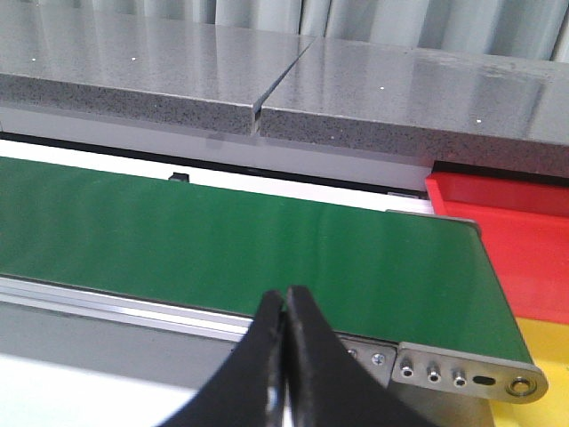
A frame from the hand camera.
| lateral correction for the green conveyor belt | right |
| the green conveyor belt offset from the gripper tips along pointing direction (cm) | 16 |
